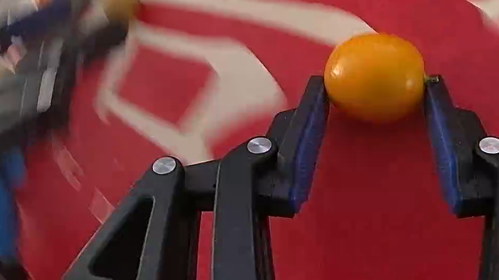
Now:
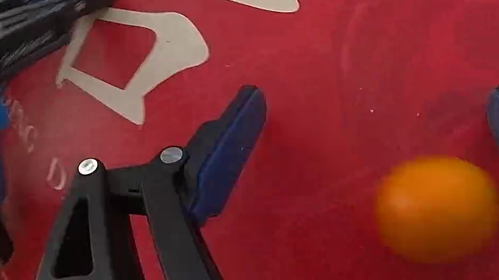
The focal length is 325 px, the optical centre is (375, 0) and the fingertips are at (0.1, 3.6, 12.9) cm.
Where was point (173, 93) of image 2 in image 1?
[236, 133]
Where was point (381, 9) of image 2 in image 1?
[463, 47]
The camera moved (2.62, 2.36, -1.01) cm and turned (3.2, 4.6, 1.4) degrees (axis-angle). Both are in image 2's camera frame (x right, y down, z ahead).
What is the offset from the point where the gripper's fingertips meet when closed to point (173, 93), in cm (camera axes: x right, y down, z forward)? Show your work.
Match in image 1: (236, 133)
Lens distortion: noticeable, but triangulation still works here
Corrected for the turn = (236, 133) rotated by (-3.2, -4.6, -1.4) degrees = (204, 164)
Shift in y = 164 - 93 = 71 px
Pixels from centre = 164 - 0 = 164 px
Depth = (focal length * move down - pixels from centre * move ahead) / shift = (325 * 2.36 - 164 * (-1.01)) / 71 = (767 - (-165.64)) / 71 = 932.64 / 71 = 13.1 cm
Right of the camera ~ -9.8 cm
Down from the camera ~ 4.5 cm
Offset = (right, down, depth) - fingertips = (-9.8, 4.5, 13.1) - (0.1, 3.6, 12.9) = (-9.9, 0.9, 0.2) cm
Would closing now pinch that exact spot? no
